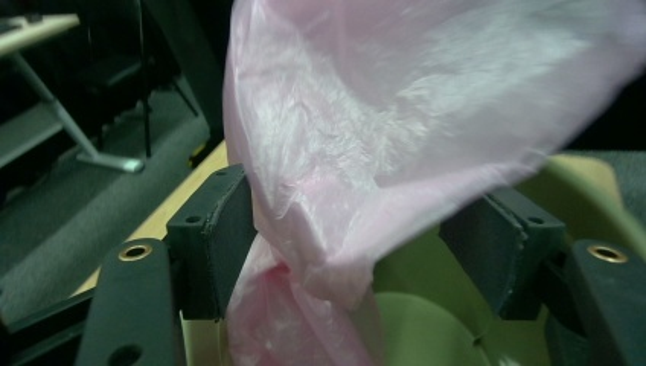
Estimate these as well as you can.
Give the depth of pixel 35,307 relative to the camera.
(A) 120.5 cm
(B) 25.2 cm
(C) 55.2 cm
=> (A)
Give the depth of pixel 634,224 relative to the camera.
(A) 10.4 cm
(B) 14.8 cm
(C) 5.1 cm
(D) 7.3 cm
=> (B)
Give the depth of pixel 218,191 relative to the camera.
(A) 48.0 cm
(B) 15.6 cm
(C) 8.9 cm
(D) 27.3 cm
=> (C)
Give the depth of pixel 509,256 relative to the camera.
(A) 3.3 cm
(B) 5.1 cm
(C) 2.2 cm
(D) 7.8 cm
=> (D)
